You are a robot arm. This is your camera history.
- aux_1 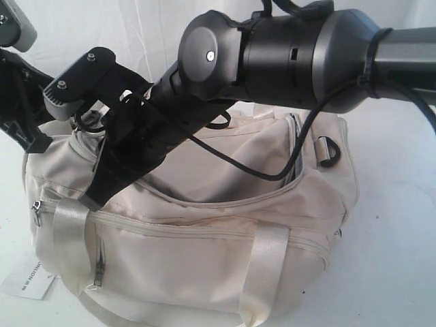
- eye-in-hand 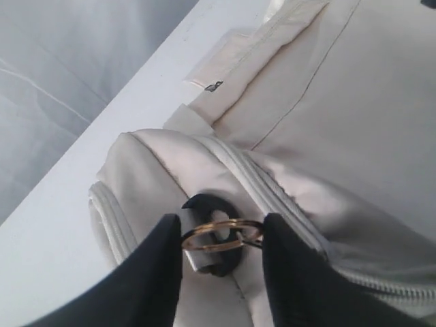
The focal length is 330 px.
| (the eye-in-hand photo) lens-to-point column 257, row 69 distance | 34.9 centimetres |
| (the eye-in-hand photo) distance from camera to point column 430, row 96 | 22.9 centimetres |
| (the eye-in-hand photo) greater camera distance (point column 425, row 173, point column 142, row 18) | Point column 142, row 18 |
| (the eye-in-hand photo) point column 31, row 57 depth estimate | 50.4 centimetres |
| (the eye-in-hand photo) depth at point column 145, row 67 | 57.9 centimetres |
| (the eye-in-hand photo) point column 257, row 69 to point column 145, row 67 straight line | 28.9 centimetres |
